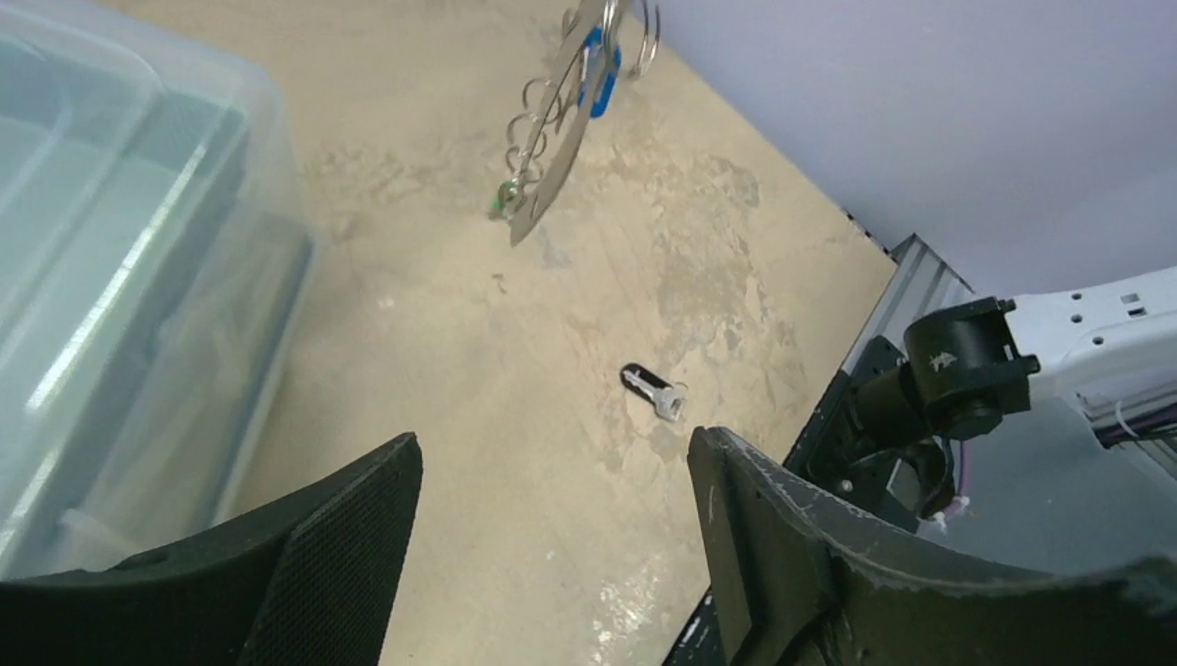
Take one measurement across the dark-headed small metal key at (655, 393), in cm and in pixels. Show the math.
Physical size: about 5.6 cm
Endpoints: (620, 373), (682, 409)
Apparent size = sqrt((682 - 620)^2 + (409 - 373)^2) = 72 px
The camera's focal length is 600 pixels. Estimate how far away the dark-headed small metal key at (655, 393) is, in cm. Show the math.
Distance = focal length * physical size / apparent size = 600 * 5.6 / 72 = 46.7 cm
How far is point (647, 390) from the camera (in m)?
0.45
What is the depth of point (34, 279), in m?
0.14
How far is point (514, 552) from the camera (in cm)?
36.5
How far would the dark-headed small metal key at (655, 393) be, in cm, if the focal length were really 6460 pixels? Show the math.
Distance = focal length * physical size / apparent size = 6460 * 5.6 / 72 = 502.4 cm
